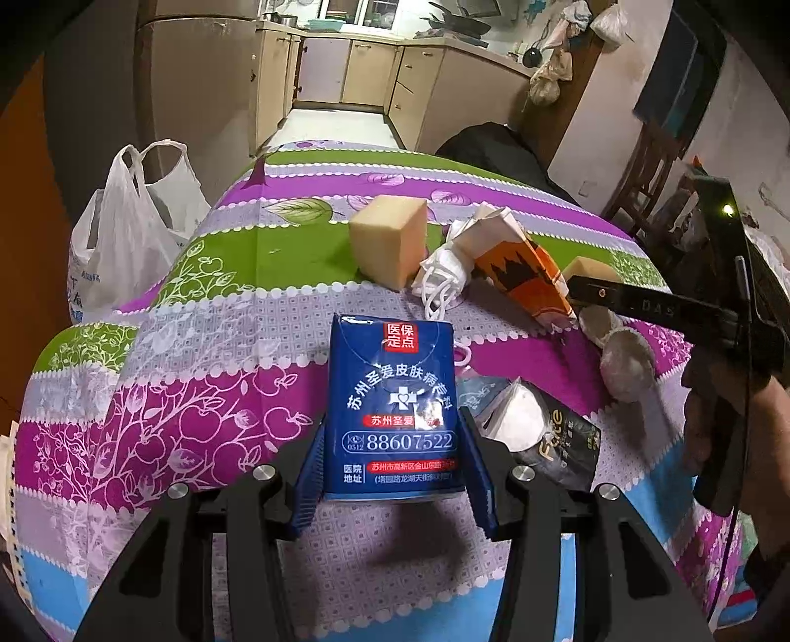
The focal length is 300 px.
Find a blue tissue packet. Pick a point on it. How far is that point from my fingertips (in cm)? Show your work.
Where the fingertips would meet: pixel (393, 415), depth ≈ 13.1 cm
Blue tissue packet: pixel (392, 410), depth ≈ 10.4 cm
Forward = object depth - fingertip depth = 10.4 - 13.1 = -2.7 cm
Right of the fingertips ≈ 0.0 cm
Down from the fingertips ≈ -0.9 cm
Total distance = sqrt(forward^2 + right^2 + down^2) = sqrt((-2.7)^2 + 0.0^2 + (-0.9)^2) = 2.8 cm
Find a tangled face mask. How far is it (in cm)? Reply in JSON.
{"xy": [442, 282], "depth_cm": 16.6}
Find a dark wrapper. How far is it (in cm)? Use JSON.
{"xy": [543, 440], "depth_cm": 12.0}
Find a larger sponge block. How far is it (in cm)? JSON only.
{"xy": [389, 240], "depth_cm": 15.3}
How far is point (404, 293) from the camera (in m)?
0.180
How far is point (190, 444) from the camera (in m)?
0.105
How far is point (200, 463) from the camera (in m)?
0.102
